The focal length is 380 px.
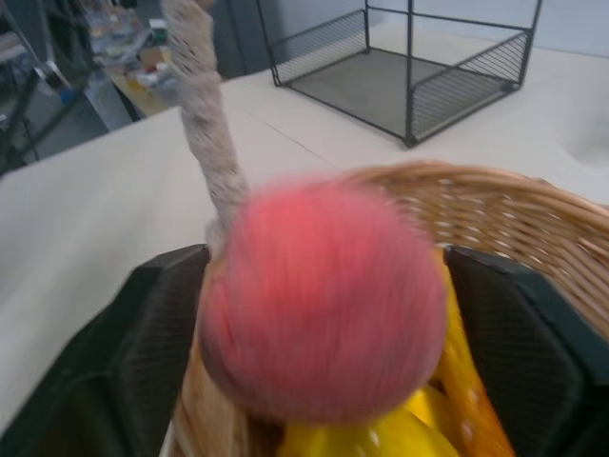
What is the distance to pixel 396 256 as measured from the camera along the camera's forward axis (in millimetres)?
85

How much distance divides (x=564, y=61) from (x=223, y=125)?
483 mm

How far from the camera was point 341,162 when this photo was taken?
372 mm

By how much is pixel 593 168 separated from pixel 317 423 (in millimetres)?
333

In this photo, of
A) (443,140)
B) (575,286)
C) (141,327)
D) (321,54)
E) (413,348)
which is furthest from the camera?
(321,54)

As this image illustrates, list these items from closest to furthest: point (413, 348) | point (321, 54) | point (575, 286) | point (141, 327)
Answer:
point (141, 327) → point (413, 348) → point (575, 286) → point (321, 54)

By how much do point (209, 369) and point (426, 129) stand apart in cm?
35.0

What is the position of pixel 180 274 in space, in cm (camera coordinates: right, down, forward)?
(-2.6, 1.0, 8.4)

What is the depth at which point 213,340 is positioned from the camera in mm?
90

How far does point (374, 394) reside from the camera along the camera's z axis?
0.274 ft

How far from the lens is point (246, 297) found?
82 millimetres

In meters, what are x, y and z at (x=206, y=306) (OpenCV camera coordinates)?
(-0.023, 0.019, 0.092)

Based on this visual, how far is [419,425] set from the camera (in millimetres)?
130

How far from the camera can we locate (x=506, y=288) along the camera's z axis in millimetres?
74

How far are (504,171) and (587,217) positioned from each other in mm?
39

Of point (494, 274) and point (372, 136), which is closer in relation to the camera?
point (494, 274)

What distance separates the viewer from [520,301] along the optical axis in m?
0.07

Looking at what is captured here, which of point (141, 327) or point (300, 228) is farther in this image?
point (300, 228)

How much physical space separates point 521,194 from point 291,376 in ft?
0.50

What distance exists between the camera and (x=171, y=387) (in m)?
0.07

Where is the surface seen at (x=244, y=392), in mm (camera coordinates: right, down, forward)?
(-13, 38, 86)

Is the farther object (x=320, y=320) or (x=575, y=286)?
(x=575, y=286)
